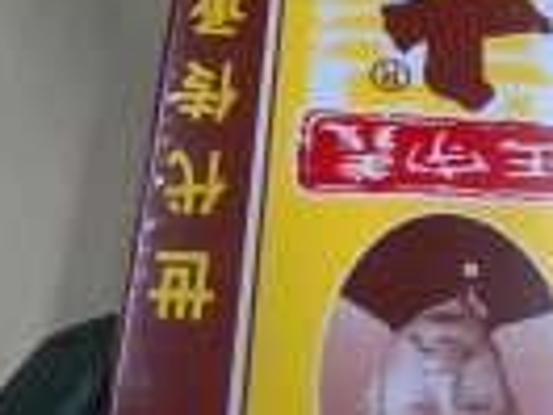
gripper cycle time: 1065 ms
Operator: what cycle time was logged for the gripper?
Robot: The logged gripper cycle time was 1065 ms.
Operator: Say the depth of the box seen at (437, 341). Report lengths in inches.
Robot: roughly 3.0 in
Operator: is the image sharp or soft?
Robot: It's soft and low-res, with blurry edges on the printed characters.
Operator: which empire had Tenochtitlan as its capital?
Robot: Tenochtitlan was the capital of the Aztec Empire.
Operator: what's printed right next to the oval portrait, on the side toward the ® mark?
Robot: a red label with white characters
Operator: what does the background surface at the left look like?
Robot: plain, greyish beige
